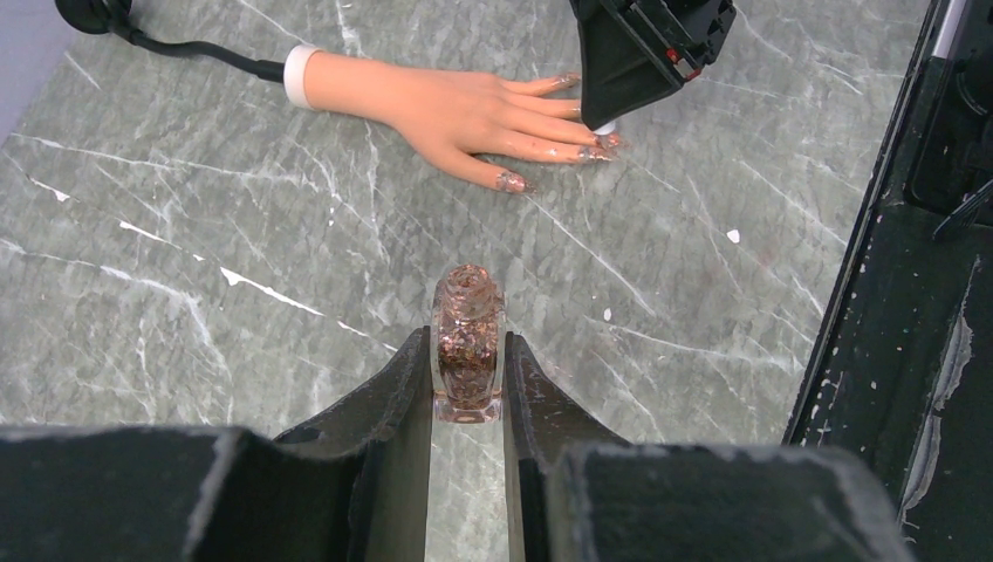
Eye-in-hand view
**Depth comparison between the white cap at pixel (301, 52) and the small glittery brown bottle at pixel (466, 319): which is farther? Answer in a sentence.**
Between the white cap at pixel (301, 52) and the small glittery brown bottle at pixel (466, 319), the greater distance from the camera belongs to the white cap.

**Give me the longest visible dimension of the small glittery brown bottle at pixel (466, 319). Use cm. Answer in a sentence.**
The estimated length of the small glittery brown bottle at pixel (466, 319) is 4.4cm.

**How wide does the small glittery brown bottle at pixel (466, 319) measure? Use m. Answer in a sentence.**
To grasp the small glittery brown bottle at pixel (466, 319), the gripper must open about 0.019m.

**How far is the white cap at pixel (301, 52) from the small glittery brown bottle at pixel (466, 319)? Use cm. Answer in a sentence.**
The estimated distance from the small glittery brown bottle at pixel (466, 319) to the white cap at pixel (301, 52) is 35.1cm.

